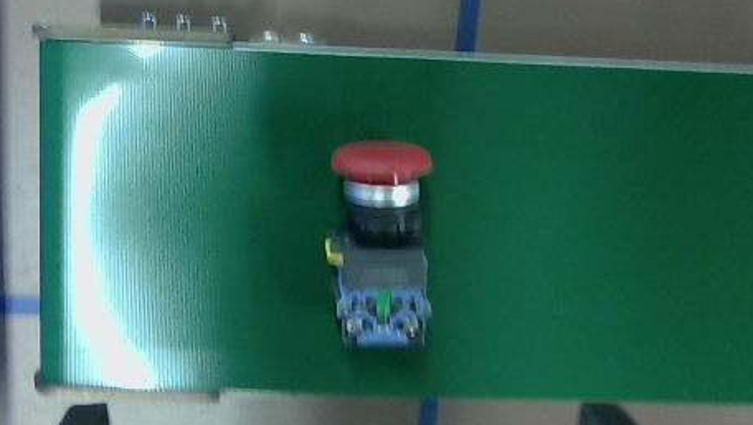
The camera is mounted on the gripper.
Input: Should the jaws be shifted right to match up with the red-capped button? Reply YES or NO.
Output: YES
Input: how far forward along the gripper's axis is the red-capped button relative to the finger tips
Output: 15.2 cm
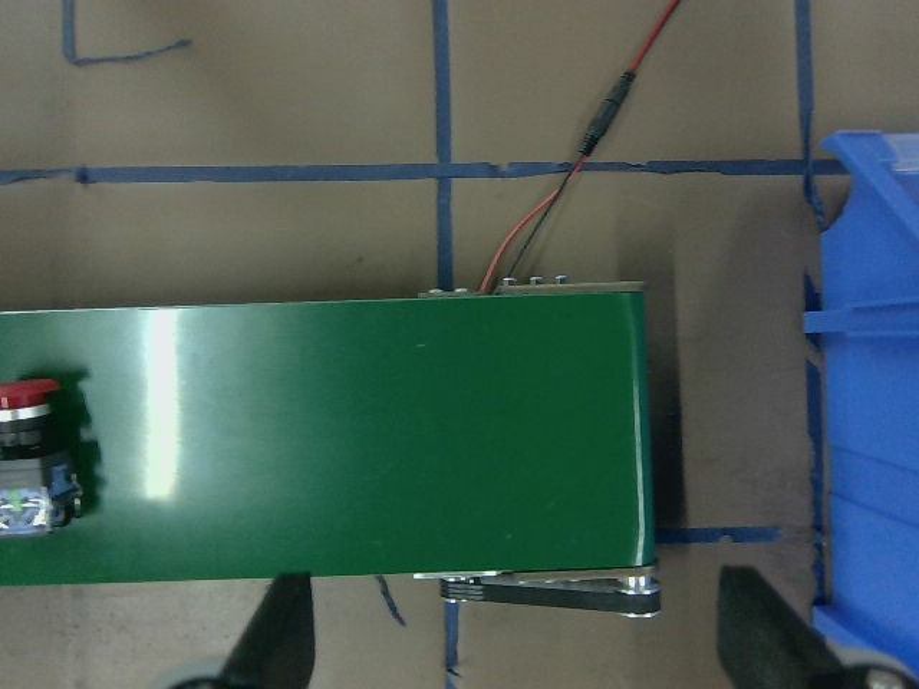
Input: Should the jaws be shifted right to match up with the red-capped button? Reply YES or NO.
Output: NO
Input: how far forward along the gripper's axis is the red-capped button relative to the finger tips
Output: 18.6 cm
